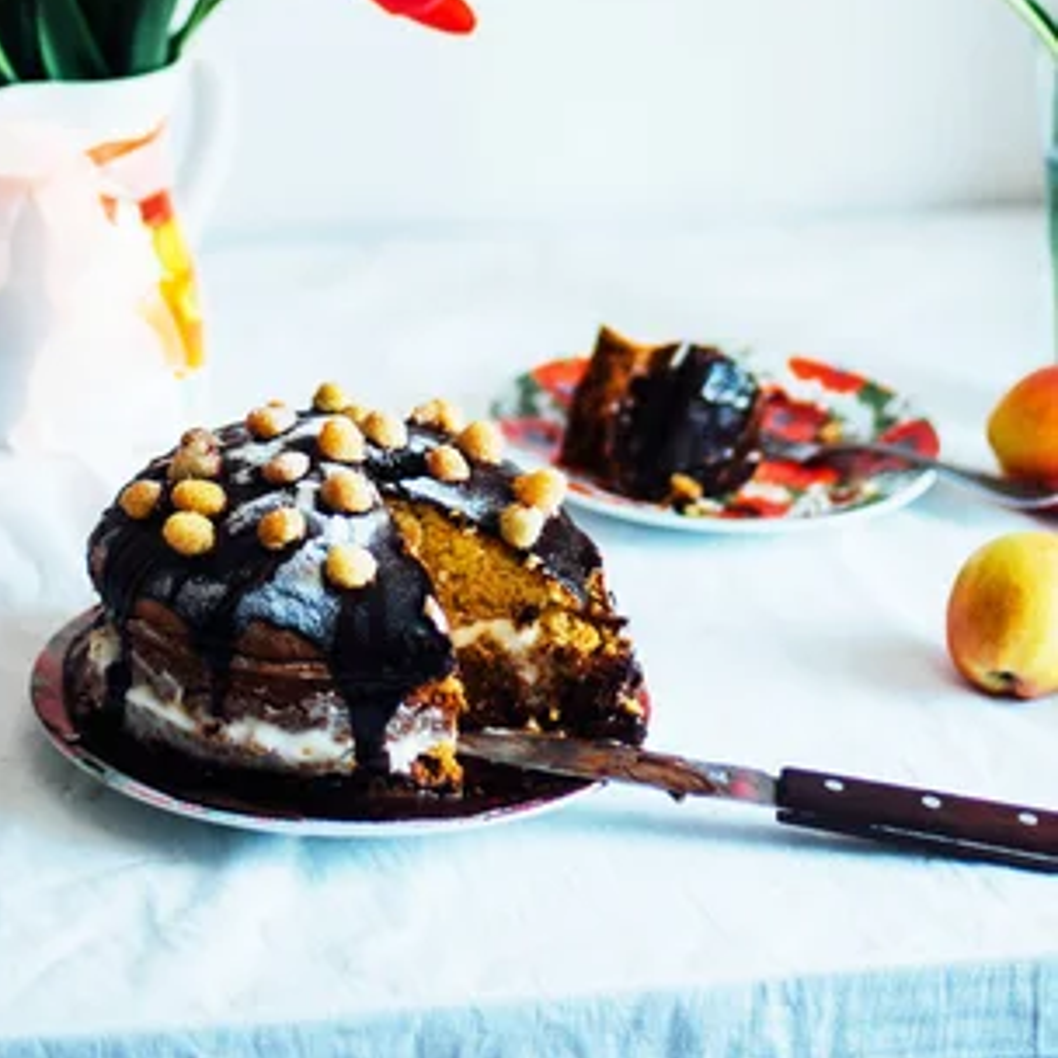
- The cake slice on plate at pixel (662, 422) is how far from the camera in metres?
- Around 1.64 meters
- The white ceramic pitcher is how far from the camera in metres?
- Around 1.63 meters
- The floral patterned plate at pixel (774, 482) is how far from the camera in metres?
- Around 1.66 meters
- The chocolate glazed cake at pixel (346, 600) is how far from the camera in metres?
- Around 1.34 meters
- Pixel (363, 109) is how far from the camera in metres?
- Around 1.95 meters
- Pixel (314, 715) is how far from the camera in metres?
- Around 1.35 meters
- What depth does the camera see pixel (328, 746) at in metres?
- Around 1.35 meters
